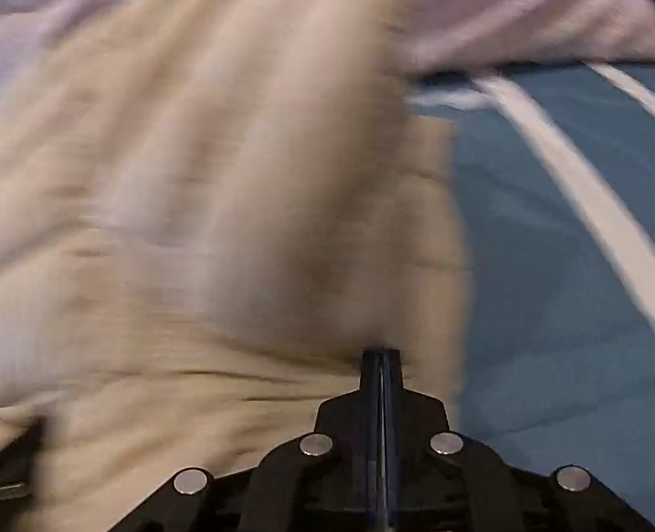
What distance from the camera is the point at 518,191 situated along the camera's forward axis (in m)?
0.215

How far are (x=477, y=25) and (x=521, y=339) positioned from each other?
10.74 inches

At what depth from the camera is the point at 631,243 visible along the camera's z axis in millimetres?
169

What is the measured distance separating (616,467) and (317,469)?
12.0cm

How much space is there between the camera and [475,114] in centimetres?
27.9

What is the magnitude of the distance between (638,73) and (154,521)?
46.7 centimetres

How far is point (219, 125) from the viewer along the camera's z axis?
10.9 cm

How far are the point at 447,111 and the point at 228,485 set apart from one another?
29.7 centimetres

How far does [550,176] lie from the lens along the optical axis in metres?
0.216

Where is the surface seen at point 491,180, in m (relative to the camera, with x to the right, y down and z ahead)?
(0.098, -0.052, 0.227)

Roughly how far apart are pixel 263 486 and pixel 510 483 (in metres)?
0.044

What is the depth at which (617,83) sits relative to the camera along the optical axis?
274mm

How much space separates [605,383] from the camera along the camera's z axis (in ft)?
0.430

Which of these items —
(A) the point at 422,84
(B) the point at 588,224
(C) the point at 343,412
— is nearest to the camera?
(C) the point at 343,412

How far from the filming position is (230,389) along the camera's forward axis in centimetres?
11.3

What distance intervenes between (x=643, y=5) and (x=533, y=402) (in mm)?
427

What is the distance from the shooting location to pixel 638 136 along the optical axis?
0.220m

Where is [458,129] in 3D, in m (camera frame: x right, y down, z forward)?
(0.093, -0.099, 0.271)

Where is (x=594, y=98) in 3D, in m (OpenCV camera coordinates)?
(0.218, -0.142, 0.263)

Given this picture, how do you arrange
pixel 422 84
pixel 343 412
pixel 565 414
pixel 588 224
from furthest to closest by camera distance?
pixel 422 84 > pixel 588 224 > pixel 565 414 > pixel 343 412

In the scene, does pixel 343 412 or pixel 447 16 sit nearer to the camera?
pixel 343 412

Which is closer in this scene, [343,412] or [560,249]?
[343,412]

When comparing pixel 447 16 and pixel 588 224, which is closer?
pixel 588 224
